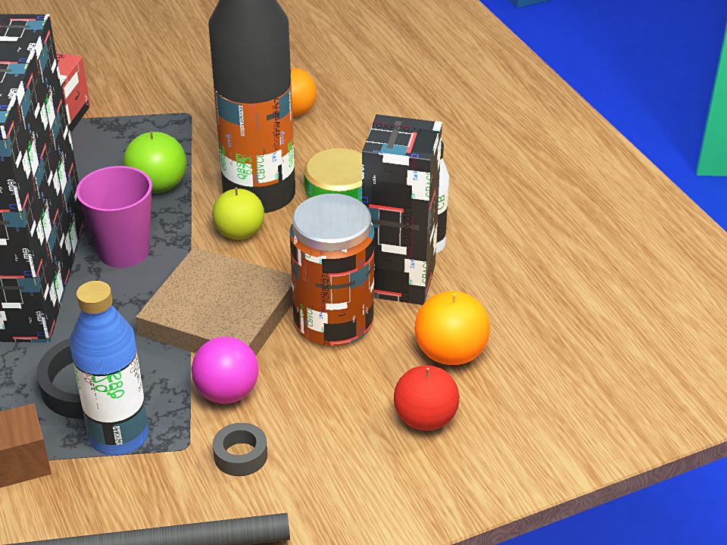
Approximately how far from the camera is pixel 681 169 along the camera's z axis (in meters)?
3.135

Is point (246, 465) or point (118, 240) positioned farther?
point (118, 240)

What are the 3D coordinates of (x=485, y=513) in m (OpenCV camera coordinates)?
(0.112, 0.223, 1.205)

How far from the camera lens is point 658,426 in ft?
4.228

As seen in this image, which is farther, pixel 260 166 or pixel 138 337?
pixel 260 166

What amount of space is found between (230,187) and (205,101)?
0.240 m

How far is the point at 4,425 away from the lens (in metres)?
1.221

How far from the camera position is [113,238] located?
1.436 m

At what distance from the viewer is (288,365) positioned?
1.354 m

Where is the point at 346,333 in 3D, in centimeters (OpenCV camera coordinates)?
(-1.8, 6.4, 135.9)

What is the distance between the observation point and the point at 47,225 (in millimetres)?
1360

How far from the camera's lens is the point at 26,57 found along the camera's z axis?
4.235ft

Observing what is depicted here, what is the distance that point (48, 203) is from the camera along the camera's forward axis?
4.478ft

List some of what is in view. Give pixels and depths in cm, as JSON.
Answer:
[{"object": "can", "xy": [334, 173], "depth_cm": 155.1}, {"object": "box", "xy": [216, 303], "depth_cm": 138.4}]

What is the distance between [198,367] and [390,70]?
667mm

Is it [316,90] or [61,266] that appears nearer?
[61,266]

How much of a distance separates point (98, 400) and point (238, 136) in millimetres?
399

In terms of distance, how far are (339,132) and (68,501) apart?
65.4 cm
